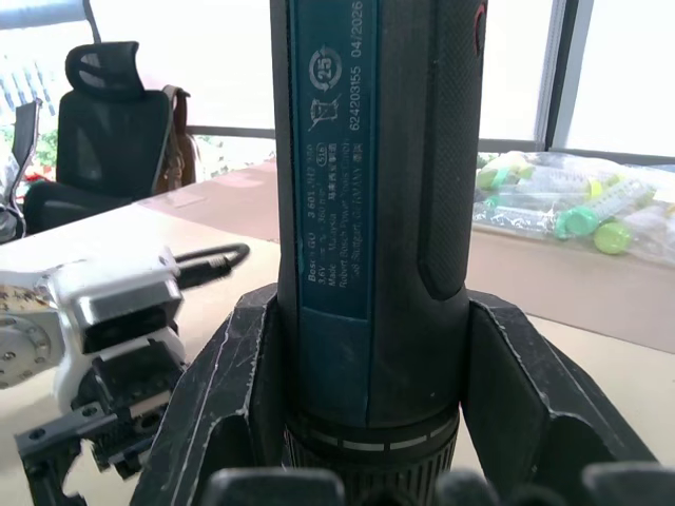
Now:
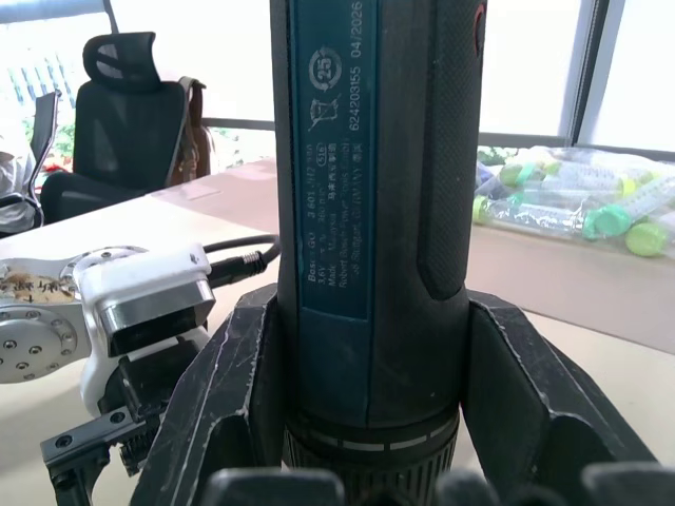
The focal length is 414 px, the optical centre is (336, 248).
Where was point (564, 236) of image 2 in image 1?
[537, 236]
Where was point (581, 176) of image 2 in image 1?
[552, 179]
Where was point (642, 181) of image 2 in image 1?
[609, 184]
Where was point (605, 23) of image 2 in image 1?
[574, 33]
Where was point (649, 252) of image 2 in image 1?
[615, 250]
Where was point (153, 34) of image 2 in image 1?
[136, 43]
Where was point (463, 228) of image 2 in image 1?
on the gripper
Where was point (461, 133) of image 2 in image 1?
on the gripper
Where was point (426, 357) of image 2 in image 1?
on the gripper
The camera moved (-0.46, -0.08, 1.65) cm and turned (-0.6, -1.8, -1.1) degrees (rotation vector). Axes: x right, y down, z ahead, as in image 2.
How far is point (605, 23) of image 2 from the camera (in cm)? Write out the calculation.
Same point in image 1: (574, 33)
Lens distortion: small
With the camera's turn undone = (574, 33) rotated by (0.6, 1.8, 1.1) degrees = (597, 28)
Disparity in x = 597 - 605 = -8 px, too small to triangulate
Estimated depth ≈ 74.8 cm
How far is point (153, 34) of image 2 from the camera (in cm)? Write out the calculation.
Same point in image 1: (136, 43)
Lens distortion: small
With the camera's turn undone = (136, 43) rotated by (0.6, 1.8, 1.1) degrees = (155, 37)
Disparity in y = 37 - 34 = 3 px, too small to triangulate
Estimated depth ≈ 125.6 cm
